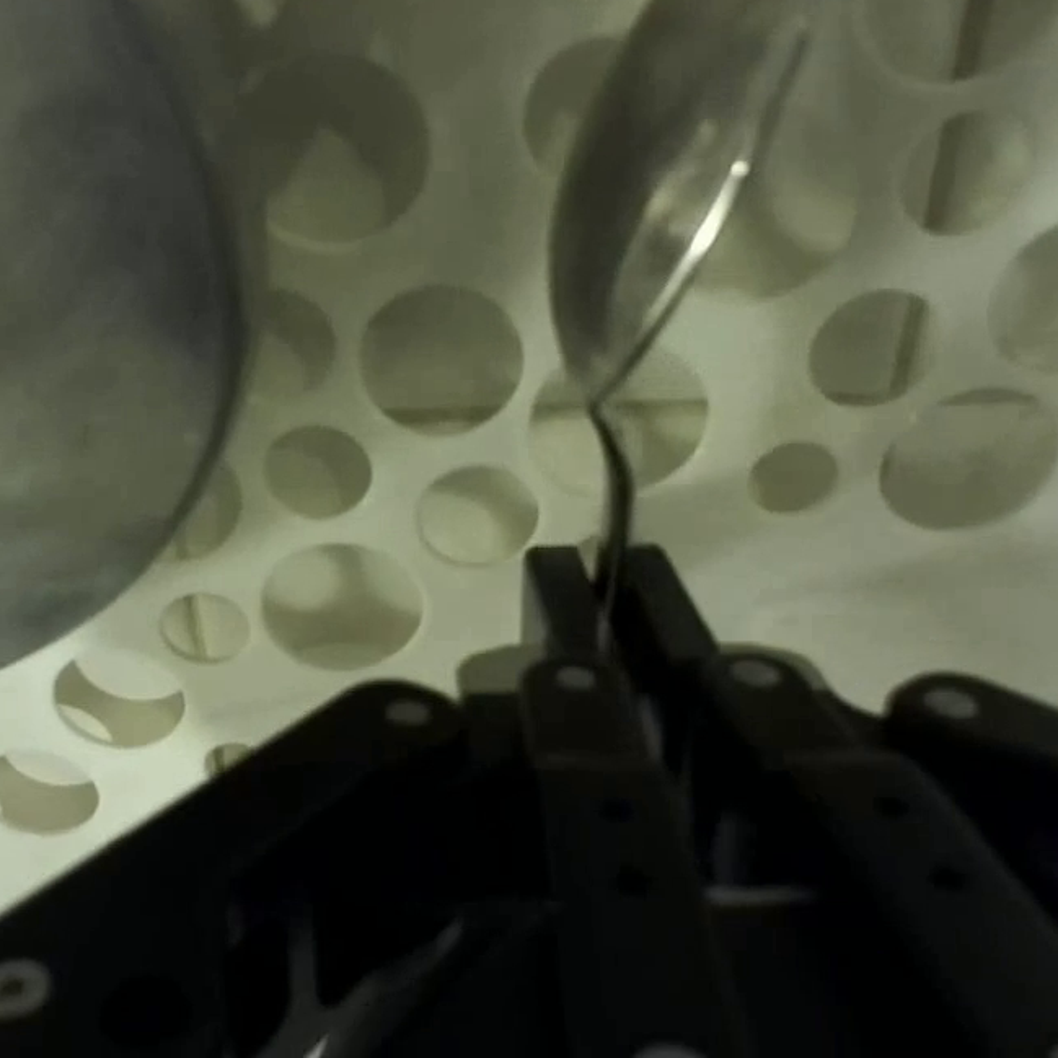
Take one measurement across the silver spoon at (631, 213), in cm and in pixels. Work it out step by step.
True size ≈ 2.0 cm
Edges: (559, 187), (713, 244)
Size in pixels = √((713 − 559)² + (244 − 187)²) = 164 px
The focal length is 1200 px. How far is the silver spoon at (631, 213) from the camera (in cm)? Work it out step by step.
Distance from the camera = focal length × true size ÷ size in pixels = 1200 × 2.0 ÷ 164 = 14.6 cm
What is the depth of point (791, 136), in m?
0.143
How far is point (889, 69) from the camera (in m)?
0.139
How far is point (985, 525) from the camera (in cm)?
17.4
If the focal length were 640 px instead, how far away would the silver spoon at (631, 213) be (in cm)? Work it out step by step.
Distance from the camera = focal length × true size ÷ size in pixels = 640 × 2.0 ÷ 164 = 7.8 cm
